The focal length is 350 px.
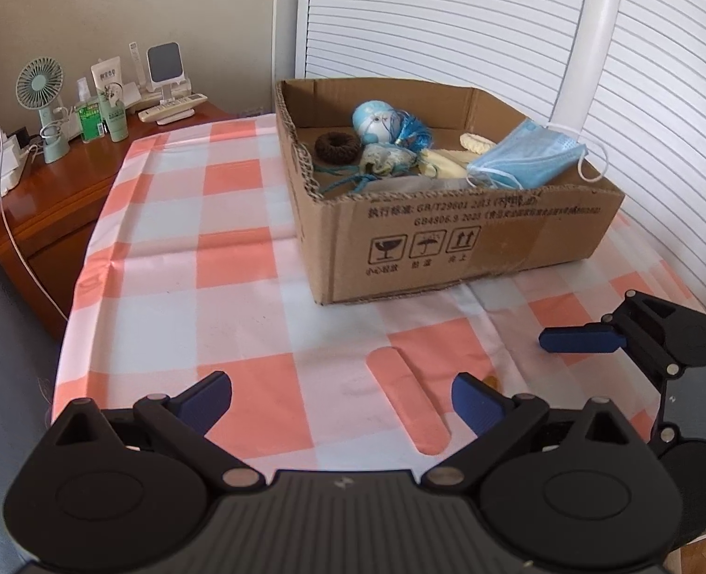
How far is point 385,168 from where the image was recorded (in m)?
0.249

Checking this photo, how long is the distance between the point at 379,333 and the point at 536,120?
0.491m

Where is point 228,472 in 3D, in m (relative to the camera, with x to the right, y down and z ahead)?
(-0.025, 0.037, 0.059)

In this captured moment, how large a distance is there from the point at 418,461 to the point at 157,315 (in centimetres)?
17.3

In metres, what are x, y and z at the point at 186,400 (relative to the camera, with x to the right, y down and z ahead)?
(-0.054, 0.037, 0.101)

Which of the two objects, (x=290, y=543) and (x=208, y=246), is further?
(x=208, y=246)

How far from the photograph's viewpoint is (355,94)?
342 millimetres

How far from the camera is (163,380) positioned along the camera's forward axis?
166mm

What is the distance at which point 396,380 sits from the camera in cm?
18.3

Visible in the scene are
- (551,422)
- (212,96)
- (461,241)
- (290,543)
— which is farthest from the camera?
(212,96)

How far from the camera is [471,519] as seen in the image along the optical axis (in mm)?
46

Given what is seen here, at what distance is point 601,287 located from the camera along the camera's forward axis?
0.247m

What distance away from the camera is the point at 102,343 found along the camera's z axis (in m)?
0.171

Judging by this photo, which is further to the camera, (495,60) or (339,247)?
(495,60)

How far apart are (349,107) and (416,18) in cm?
38.8

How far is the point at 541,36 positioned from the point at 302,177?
0.507 m

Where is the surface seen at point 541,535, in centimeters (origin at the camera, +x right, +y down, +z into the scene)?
(3.1, 4.0, 3.9)

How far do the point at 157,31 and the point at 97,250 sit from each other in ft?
2.350

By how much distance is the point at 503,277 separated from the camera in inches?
9.60

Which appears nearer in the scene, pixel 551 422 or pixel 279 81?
pixel 551 422

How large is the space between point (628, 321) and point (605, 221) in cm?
11.2

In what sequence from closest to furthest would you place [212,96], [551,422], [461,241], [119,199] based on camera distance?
[551,422], [461,241], [119,199], [212,96]

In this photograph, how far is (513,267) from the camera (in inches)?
9.16
